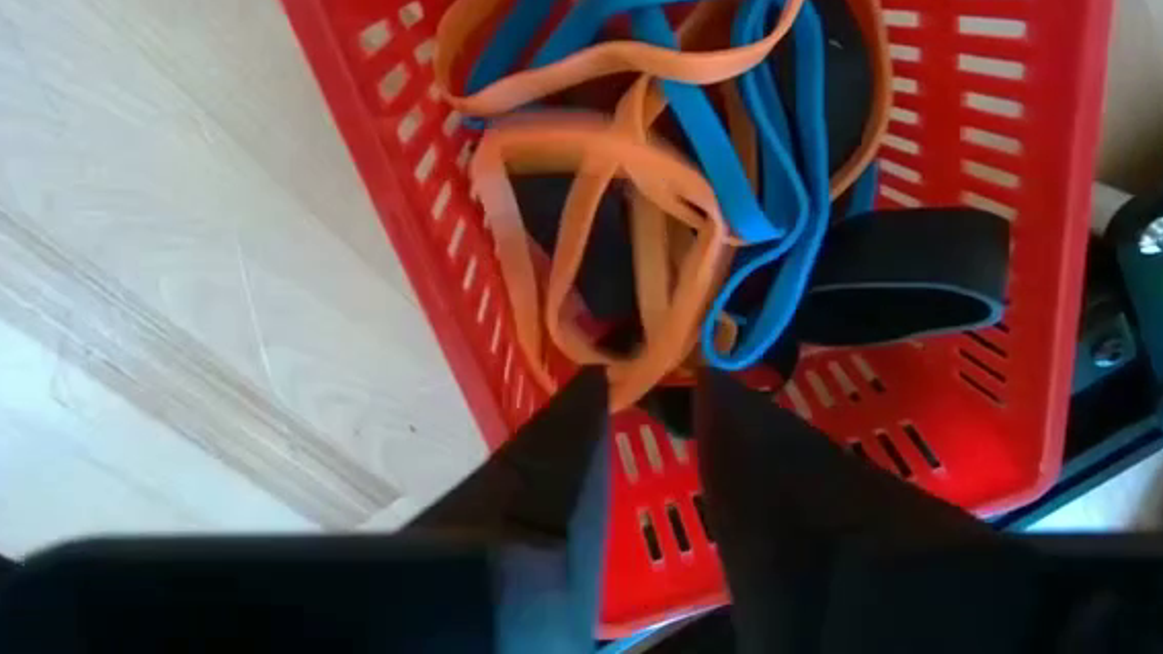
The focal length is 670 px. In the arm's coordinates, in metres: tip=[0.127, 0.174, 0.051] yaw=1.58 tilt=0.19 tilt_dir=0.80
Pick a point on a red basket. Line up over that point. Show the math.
Red basket: at (948, 406)
Where the gripper would land: (621, 284)
Error right in the image ~ 0.083 m
Error up in the image ~ -0.037 m
Image right, in the arm's axes = (cos(yaw), sin(yaw)) = (cos(1.58), sin(1.58)) = (-0.009, 1.000)
Image up, in the arm's axes = (-sin(yaw), cos(yaw)) = (-1.000, -0.009)
Move = error right * image right + error up * image up = 0.083 * (-0.009, 1.000) + (-0.037) * (-1.000, -0.009) = (0.036, 0.083) m
Goal = tip + move = (0.127, 0.174) + (0.036, 0.083) = (0.163, 0.257) m
Distance to move = sqrt(0.036**2 + 0.083**2) = 0.090 m
Lined up before moving (within 0.02 m)? 0.090 >= 0.02, so no
